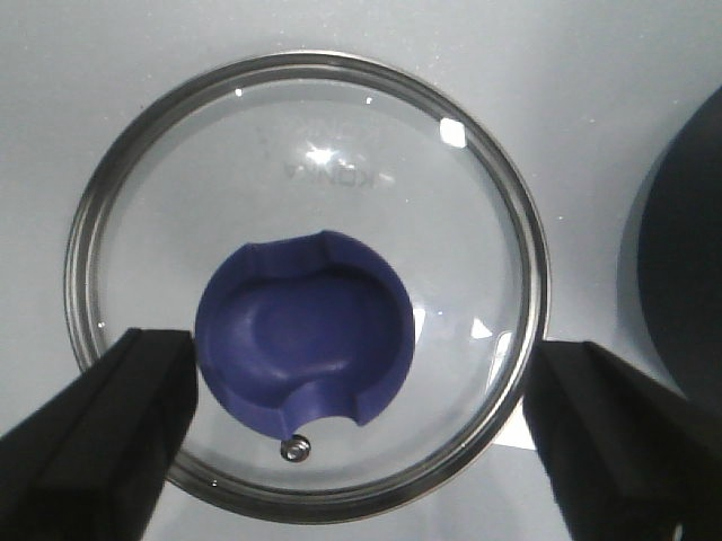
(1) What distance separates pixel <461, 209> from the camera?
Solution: 21.1 centimeters
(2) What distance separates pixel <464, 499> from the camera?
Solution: 22.6 centimeters
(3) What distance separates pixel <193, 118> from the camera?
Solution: 20.4 centimeters
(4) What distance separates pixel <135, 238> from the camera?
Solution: 20.8 centimeters
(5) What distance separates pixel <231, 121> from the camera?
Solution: 20.5 centimeters
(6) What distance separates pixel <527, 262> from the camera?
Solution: 21.2 centimeters
